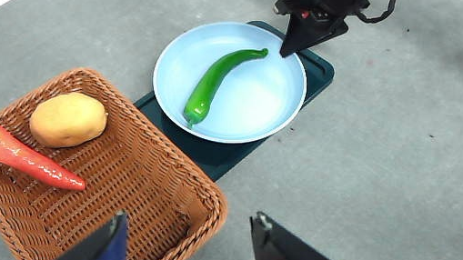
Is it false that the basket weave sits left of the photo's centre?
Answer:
no
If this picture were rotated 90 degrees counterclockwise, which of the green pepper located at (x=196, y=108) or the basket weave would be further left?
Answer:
the green pepper
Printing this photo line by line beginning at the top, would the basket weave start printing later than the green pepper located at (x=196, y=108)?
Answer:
yes
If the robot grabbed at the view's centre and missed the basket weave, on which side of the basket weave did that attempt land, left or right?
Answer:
right
